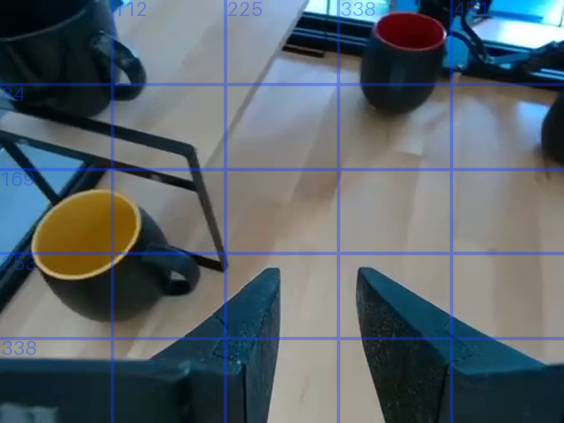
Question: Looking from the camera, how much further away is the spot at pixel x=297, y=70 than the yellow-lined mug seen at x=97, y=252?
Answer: approximately 24.3 cm

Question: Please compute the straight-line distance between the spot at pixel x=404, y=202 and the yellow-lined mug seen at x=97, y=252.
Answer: approximately 33.9 cm

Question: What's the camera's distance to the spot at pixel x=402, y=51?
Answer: approximately 44.9 cm

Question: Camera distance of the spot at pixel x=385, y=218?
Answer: approximately 44.2 cm

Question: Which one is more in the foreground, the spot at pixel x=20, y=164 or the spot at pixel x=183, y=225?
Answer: the spot at pixel x=20, y=164

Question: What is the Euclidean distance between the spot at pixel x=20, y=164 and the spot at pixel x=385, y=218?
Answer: approximately 38.3 cm

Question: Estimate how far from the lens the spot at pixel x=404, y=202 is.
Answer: approximately 45.4 cm

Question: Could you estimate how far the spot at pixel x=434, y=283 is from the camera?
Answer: approximately 39.3 cm

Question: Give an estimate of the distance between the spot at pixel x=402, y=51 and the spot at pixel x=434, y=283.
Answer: approximately 27.1 cm

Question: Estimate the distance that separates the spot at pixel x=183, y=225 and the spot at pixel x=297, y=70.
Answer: approximately 31.9 cm

